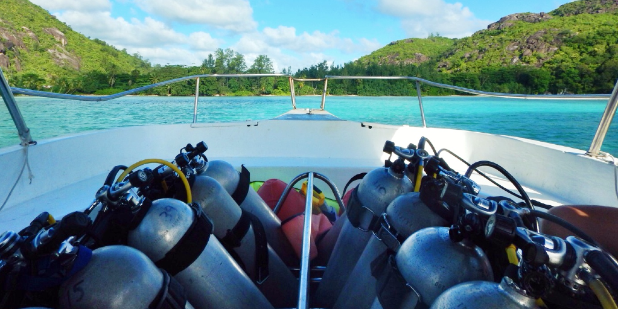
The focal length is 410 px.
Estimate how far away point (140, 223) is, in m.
1.01
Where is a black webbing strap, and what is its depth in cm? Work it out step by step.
Position in the image: (188, 244)
Edges: (169, 273), (207, 216)
Apparent size = √((207 - 169)² + (273 - 216)²) = 69 px
Real size ≈ 17.4 cm
Depth = focal length × real size / apparent size = 410 × 17.4 / 69 = 103.4 cm
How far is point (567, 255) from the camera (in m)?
0.71
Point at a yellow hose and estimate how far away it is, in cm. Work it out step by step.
Position in the image: (165, 163)
Edges: (129, 166), (188, 181)
Apparent size = √((188 - 129)² + (181 - 166)²) = 61 px
Real size ≈ 18.3 cm
Depth = focal length × real size / apparent size = 410 × 18.3 / 61 = 123.0 cm
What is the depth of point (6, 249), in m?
0.78
